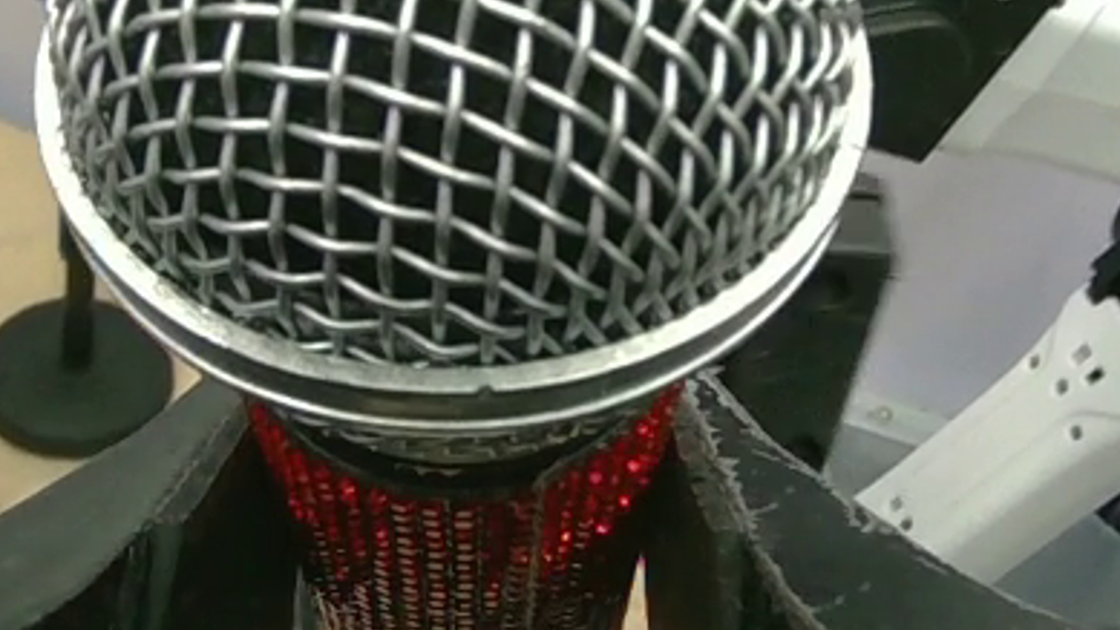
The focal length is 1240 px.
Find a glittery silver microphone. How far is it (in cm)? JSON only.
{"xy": [456, 50], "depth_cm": 6.5}
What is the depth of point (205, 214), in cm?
7.0
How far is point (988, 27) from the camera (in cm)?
29.5
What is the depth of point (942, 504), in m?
0.513
